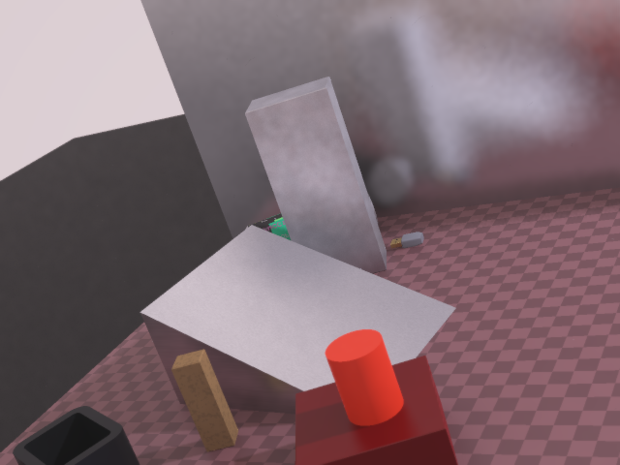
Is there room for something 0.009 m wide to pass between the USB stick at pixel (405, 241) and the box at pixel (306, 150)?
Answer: no
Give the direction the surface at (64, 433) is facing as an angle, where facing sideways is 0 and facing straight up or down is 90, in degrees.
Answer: 0
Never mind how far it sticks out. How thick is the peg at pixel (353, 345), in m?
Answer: 0.037
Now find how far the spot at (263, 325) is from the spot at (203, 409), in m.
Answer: 0.093
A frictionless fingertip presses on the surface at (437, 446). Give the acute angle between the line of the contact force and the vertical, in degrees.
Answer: 90
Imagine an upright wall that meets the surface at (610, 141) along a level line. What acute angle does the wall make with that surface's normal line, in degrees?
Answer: 90
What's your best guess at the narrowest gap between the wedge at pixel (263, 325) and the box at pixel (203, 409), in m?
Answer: 0.026
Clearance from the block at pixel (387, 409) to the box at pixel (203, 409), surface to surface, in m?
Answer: 0.065
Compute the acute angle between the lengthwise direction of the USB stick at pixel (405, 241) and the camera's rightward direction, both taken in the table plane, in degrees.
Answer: 15
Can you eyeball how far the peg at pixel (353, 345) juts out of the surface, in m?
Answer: 0.048
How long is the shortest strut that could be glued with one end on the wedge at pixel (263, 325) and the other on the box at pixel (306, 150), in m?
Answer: 0.032
